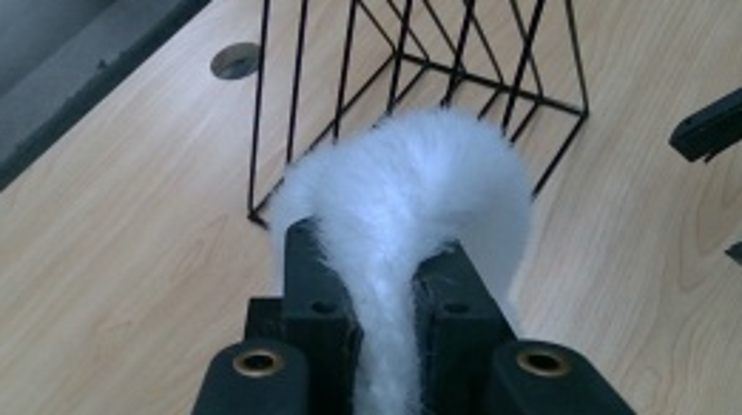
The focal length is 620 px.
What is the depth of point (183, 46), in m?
0.567
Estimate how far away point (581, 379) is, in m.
0.068
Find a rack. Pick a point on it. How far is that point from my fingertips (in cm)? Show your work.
Where the fingertips would meet: at (354, 271), depth ≈ 11.4 cm
Rack: at (425, 46), depth ≈ 50.3 cm
Ahead = object depth − fingertip depth = 50.3 − 11.4 = 38.9 cm
Right of the fingertips ≈ 9.1 cm
Down from the fingertips ≈ -15.8 cm
Distance = √(ahead² + right² + down²) = √(38.9² + 9.1² + (-15.8)²) = 43.0 cm
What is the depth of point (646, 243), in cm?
36.4
